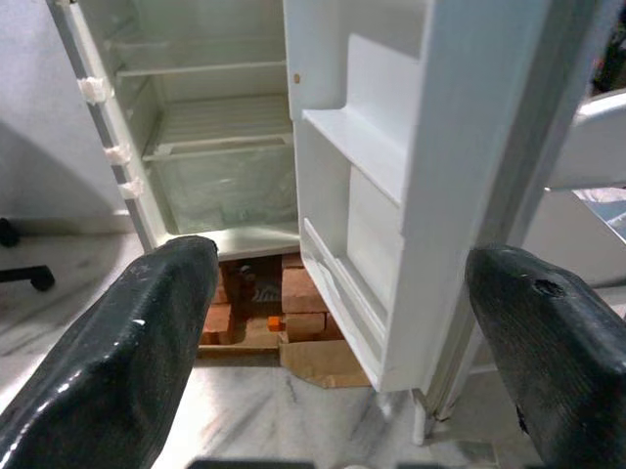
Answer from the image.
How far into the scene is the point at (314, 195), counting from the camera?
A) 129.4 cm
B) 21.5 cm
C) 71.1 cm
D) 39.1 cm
C) 71.1 cm
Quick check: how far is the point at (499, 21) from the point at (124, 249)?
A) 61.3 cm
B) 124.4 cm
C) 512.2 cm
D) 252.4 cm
B) 124.4 cm
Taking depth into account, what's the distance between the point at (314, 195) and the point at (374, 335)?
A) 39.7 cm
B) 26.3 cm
B) 26.3 cm
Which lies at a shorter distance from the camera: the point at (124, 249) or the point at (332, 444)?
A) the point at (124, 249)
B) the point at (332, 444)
B) the point at (332, 444)
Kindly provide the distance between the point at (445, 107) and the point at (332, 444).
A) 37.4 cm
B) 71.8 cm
B) 71.8 cm
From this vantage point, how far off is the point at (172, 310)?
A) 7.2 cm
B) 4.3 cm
A) 7.2 cm
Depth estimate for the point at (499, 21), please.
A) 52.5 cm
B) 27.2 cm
B) 27.2 cm
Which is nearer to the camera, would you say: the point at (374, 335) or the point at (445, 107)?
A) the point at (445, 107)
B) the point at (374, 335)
A) the point at (445, 107)
